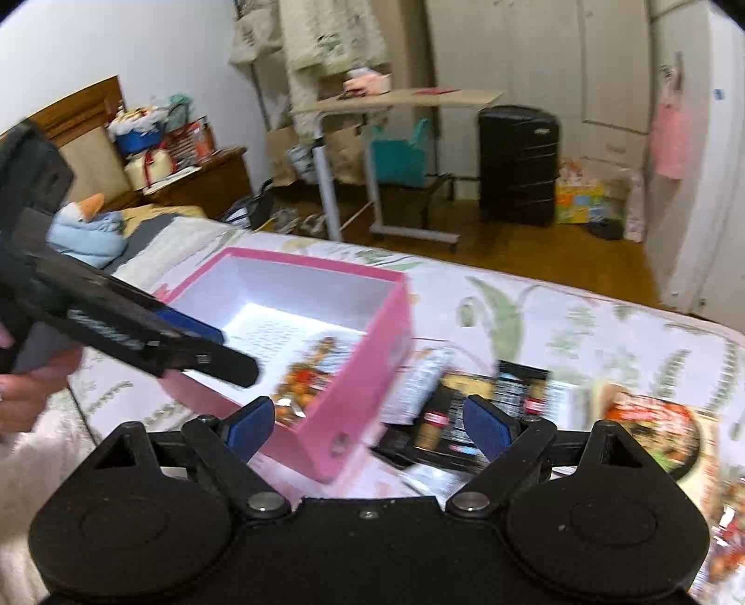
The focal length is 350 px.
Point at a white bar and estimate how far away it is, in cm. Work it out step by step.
Position in the image: (420, 234)
Opposite edges: (369, 227), (458, 240)
Size in pixels = √((458 - 369)² + (240 - 227)²) = 90 px
Actual size ≈ 37.8 cm
Distance from the camera = focal length × actual size / size in pixels = 350 × 37.8 / 90 = 147.0 cm
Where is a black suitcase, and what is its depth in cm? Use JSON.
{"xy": [518, 137], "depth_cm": 119.0}
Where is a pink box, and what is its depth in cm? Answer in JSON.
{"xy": [244, 291], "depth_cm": 53.0}
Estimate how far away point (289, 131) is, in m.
1.579
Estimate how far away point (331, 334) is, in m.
0.467
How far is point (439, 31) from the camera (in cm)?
113.3
